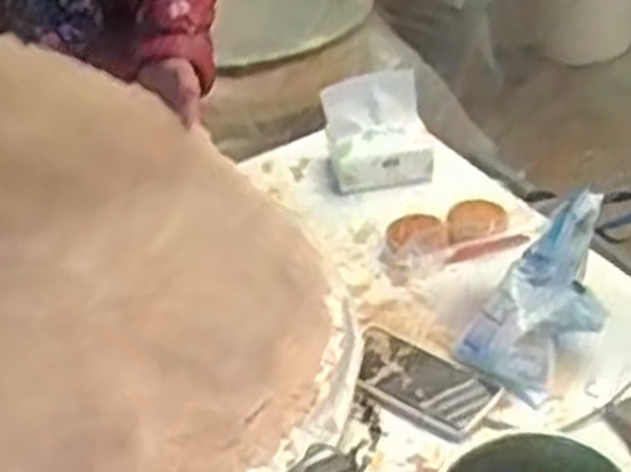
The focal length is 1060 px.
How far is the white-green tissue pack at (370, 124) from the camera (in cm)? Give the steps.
Opposite edges: (368, 73), (386, 189)
Actual size ≈ 14.1 cm
Size in the image = √((386 - 368)² + (189 - 73)²) = 117 px
Depth = focal length · actual size / size in the image = 1060 · 14.1 / 117 = 127.7 cm
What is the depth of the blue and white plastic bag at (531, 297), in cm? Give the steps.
Opposite edges: (602, 194), (474, 368)
Actual size ≈ 20.9 cm
Size in the image = √((602 - 474)² + (368 - 194)²) = 216 px
Depth = focal length · actual size / size in the image = 1060 · 20.9 / 216 = 102.6 cm
